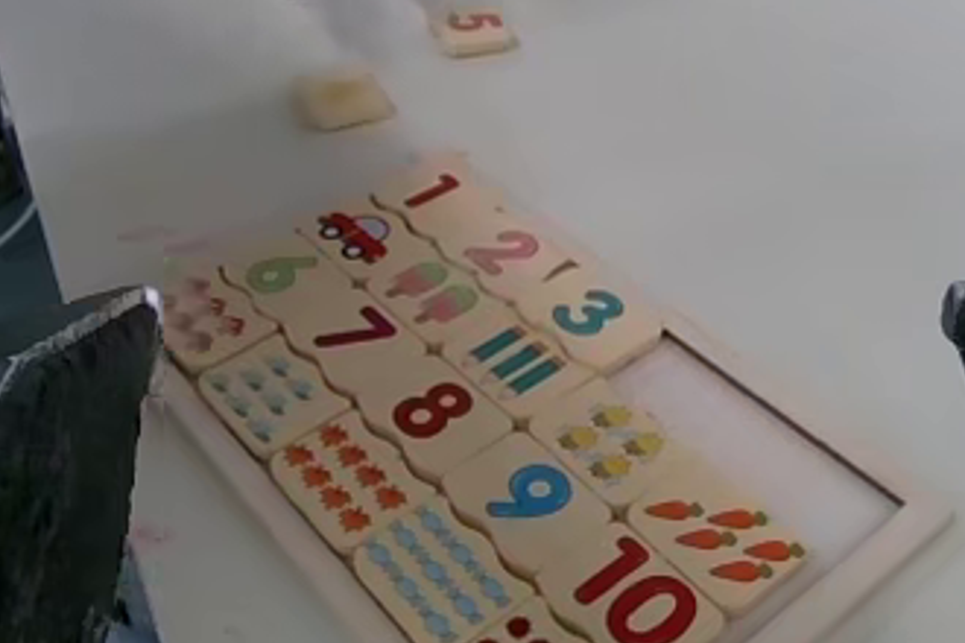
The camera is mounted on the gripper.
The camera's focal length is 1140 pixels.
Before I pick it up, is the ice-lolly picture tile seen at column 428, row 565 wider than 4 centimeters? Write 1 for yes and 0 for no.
0
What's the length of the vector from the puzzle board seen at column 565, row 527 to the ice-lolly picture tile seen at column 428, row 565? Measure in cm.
approx. 3.3 centimeters
